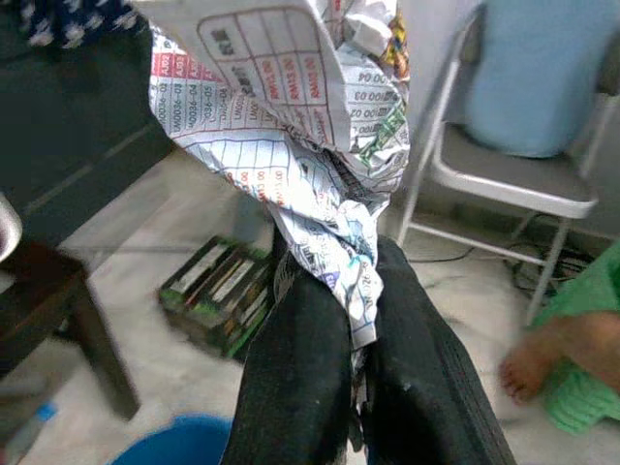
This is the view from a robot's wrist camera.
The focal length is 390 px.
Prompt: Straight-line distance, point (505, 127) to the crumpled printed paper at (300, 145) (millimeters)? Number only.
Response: 1056

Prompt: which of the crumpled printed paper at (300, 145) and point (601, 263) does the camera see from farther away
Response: point (601, 263)

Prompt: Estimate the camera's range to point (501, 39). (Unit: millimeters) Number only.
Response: 945

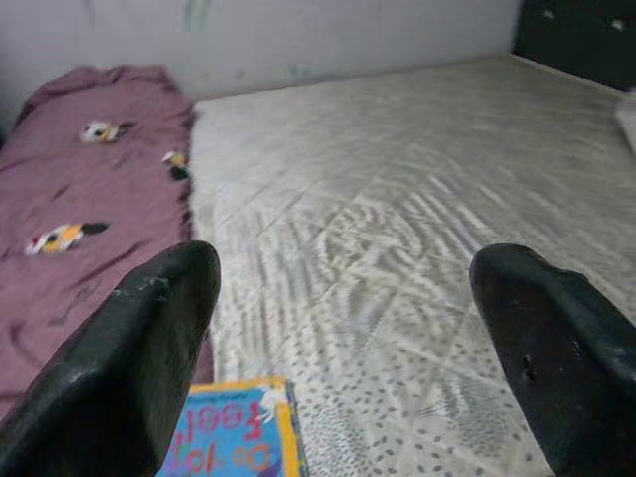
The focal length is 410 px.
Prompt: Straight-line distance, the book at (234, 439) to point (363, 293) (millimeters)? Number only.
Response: 263

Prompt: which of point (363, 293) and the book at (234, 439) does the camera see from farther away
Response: point (363, 293)

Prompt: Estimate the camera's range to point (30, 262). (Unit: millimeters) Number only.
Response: 668

